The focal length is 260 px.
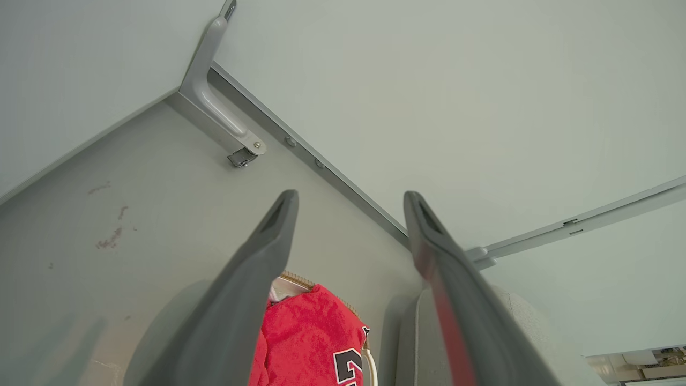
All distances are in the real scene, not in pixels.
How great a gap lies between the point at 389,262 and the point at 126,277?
2.199ft

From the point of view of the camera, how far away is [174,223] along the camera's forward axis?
467 mm

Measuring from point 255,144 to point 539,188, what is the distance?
2.320ft

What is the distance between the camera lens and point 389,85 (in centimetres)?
55.8

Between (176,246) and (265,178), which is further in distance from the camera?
(265,178)

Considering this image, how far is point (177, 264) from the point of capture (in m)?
0.44

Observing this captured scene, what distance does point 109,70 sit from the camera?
0.29 m

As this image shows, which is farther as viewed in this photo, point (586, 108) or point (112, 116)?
point (586, 108)

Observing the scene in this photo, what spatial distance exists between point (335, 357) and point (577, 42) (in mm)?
662

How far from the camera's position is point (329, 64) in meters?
0.55

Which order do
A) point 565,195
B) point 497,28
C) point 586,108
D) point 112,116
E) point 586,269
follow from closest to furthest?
point 112,116 < point 497,28 < point 586,108 < point 565,195 < point 586,269

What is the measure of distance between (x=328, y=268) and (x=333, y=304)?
25.2 centimetres

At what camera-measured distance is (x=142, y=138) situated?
493 mm

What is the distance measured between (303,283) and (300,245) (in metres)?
0.22

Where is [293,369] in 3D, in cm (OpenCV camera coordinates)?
(-7.2, 26.3, 36.1)

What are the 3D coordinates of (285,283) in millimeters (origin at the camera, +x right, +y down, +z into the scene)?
(-94, 161, 416)

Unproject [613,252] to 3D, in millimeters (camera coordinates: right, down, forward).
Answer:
(798, 205, 735)

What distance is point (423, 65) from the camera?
51.9 cm

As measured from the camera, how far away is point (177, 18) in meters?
0.33

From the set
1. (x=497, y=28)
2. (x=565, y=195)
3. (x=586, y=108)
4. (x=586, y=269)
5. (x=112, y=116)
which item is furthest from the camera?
(x=586, y=269)

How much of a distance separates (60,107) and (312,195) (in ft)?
1.76

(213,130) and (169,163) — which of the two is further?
(213,130)

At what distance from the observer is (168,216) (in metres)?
0.46
